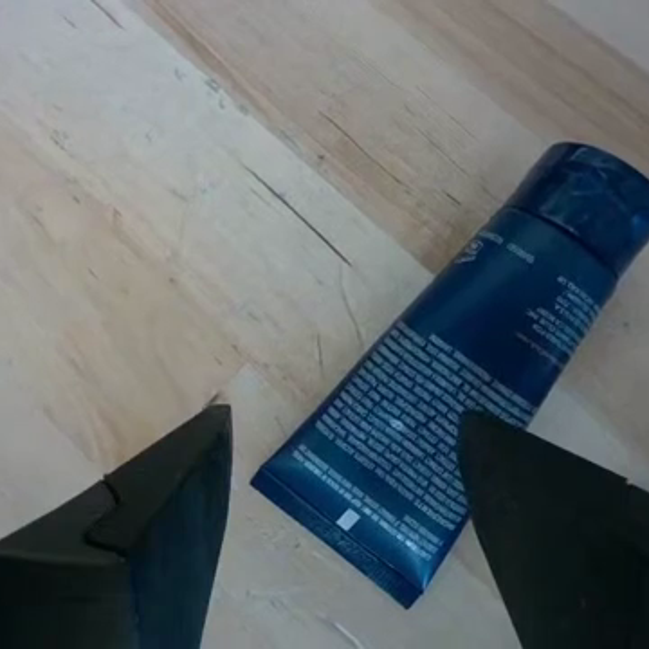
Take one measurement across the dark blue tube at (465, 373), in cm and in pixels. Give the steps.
Actual span ≈ 11.1 cm
Endpoints: (329, 546), (630, 166)
Span in pixels = sqrt((630 - 329)^2 + (546 - 166)^2) = 485 px
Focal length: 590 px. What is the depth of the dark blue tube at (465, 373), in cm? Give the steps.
Distance from the camera = focal length * actual span / span in pixels = 590 * 11.1 / 485 = 13.5 cm
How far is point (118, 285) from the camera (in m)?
0.165
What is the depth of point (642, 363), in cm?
15.2
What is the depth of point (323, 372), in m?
0.157
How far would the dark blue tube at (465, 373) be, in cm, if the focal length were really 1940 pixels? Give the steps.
Distance from the camera = focal length * actual span / span in pixels = 1940 * 11.1 / 485 = 44.4 cm
